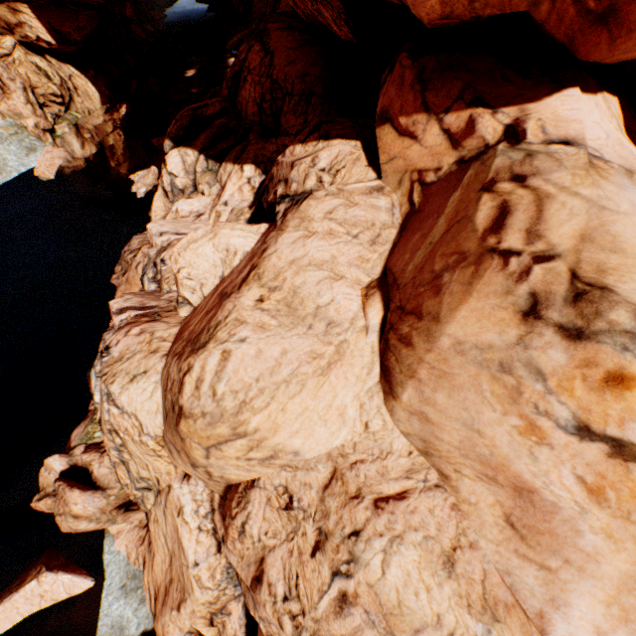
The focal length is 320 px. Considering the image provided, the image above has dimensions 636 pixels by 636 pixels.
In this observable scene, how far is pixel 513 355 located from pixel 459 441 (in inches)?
64.9

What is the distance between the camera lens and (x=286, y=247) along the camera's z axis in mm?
6820

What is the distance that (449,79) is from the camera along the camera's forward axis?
6.99 metres

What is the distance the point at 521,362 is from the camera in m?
4.25

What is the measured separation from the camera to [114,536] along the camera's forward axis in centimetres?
1093

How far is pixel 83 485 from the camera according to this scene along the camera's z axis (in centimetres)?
1095

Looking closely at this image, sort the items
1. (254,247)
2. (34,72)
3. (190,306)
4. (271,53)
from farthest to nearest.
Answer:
(34,72)
(271,53)
(190,306)
(254,247)

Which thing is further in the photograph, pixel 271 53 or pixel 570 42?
pixel 271 53

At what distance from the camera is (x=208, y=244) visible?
816 centimetres

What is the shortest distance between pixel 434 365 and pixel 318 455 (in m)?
2.56

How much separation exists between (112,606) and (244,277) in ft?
37.7

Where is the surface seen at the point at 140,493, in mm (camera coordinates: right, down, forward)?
(-5164, 5106, 9258)

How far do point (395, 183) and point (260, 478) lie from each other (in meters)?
6.90

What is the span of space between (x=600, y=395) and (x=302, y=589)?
15.4ft

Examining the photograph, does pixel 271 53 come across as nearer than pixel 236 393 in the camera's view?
No

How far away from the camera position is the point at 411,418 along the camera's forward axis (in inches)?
211

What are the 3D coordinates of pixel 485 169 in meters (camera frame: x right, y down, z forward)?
(2.98, -2.64, 5.66)

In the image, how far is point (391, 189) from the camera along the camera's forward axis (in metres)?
7.58

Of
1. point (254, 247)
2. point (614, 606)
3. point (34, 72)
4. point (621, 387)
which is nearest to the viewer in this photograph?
point (621, 387)

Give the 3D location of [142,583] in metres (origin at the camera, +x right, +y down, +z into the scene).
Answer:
(-5.58, 8.45, 10.11)

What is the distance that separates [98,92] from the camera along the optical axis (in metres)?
28.2

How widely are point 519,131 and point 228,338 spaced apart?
21.1 ft
